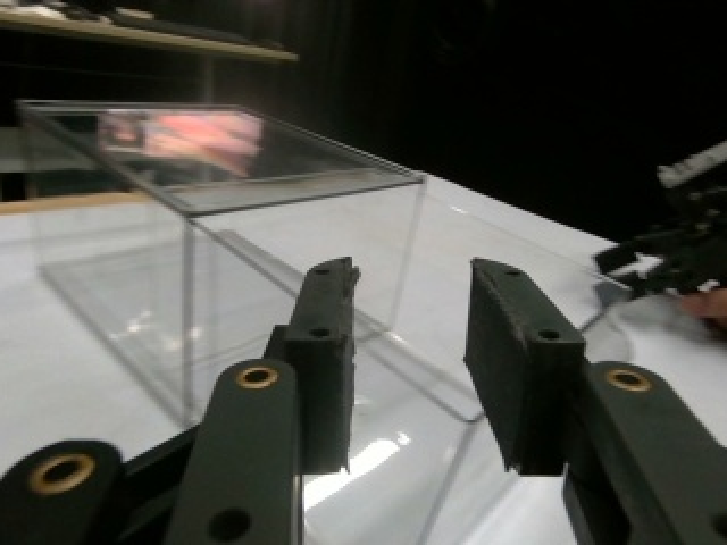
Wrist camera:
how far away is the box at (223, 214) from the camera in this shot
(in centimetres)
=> It's roughly 19.4 cm from the lens.
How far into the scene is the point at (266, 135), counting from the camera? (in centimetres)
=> It's roughly 32.8 cm from the lens.
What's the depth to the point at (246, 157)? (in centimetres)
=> Roughly 26.9 cm from the viewpoint.
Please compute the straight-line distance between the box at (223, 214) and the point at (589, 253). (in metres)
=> About 0.492 m.
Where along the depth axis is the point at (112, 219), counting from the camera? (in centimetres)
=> Close to 23.8 cm.
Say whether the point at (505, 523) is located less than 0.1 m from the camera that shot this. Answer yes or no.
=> no
